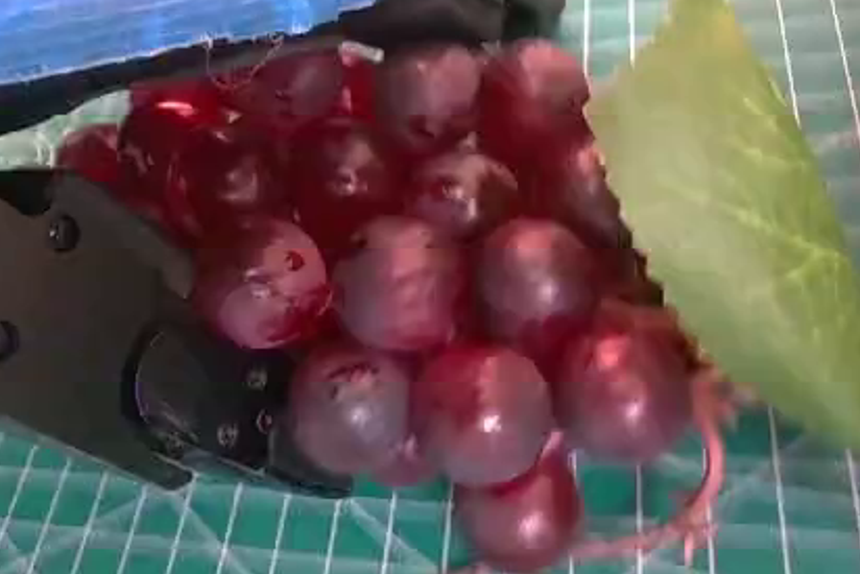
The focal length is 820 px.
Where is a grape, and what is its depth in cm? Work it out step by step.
Pixel: (424, 305)
Opposite edges: (398, 216), (398, 351)
Span in the image = 351 - 216 = 135 px
Actual span ~ 1.7 cm
Distance from the camera = focal length * actual span / span in the image = 820 * 1.7 / 135 = 10.3 cm
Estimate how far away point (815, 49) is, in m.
0.16
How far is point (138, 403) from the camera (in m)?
0.09
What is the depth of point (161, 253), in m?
0.09
